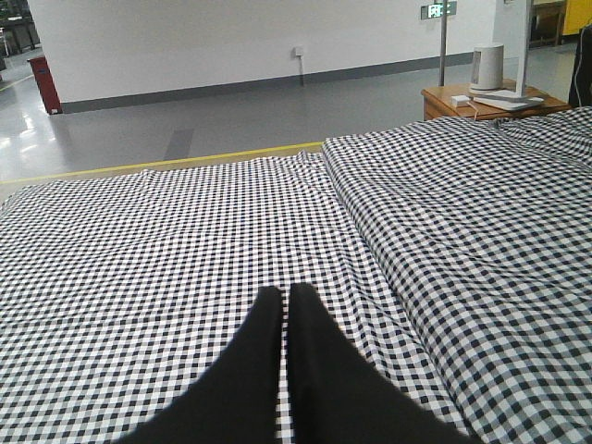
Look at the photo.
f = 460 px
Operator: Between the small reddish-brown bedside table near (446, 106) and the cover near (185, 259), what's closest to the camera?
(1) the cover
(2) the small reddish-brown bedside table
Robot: 1
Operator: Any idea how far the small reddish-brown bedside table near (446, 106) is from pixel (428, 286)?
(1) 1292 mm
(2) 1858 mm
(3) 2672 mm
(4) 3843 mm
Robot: 1
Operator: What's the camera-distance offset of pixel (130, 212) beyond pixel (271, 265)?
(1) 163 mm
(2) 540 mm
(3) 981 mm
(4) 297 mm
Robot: 4
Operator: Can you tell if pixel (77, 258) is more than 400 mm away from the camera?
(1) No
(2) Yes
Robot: 2
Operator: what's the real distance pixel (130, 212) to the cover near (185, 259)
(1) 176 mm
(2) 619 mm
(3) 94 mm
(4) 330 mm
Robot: 4
